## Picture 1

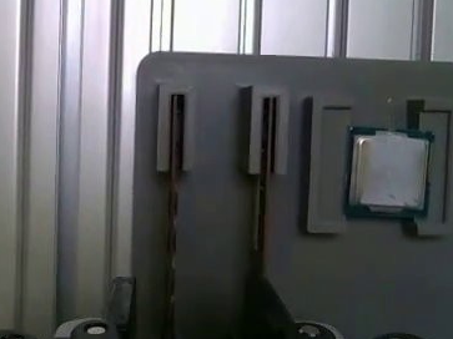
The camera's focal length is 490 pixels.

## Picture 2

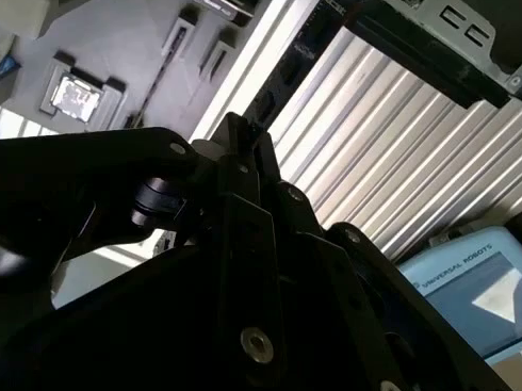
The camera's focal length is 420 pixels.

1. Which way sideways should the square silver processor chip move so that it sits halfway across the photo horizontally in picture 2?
right
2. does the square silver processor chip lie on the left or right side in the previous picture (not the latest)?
right
